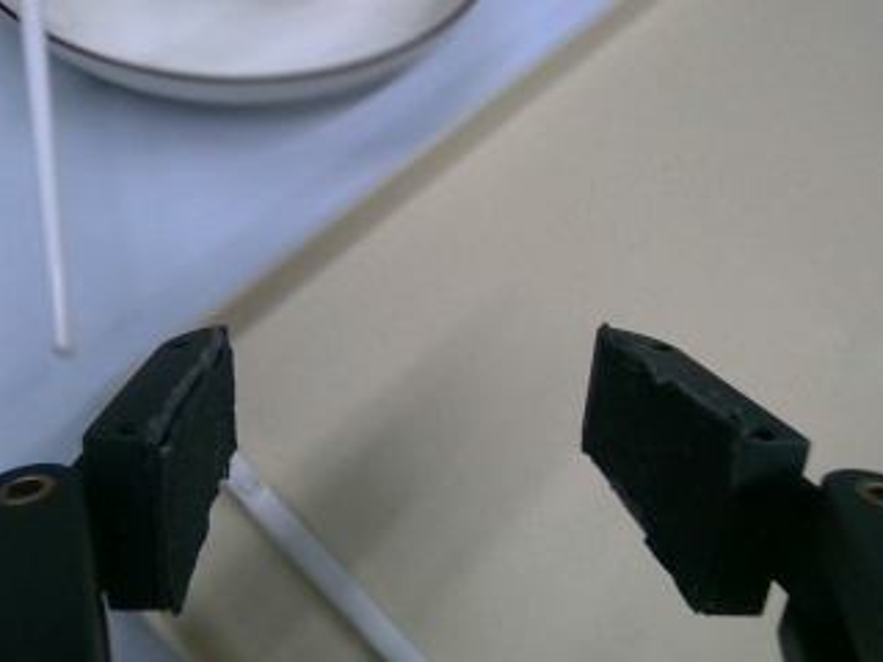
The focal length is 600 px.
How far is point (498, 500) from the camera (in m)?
0.15
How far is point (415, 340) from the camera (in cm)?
16.7
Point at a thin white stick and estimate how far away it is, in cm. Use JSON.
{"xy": [59, 318], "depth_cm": 16.2}
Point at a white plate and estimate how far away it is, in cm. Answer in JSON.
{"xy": [219, 51], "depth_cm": 19.8}
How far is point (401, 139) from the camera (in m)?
0.20
